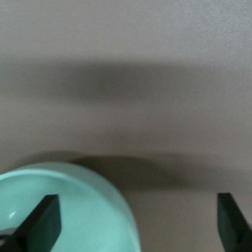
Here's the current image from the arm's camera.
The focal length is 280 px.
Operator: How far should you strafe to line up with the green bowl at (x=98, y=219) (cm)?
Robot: left: 3.6
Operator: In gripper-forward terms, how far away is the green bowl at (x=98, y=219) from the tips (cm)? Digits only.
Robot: 5.5
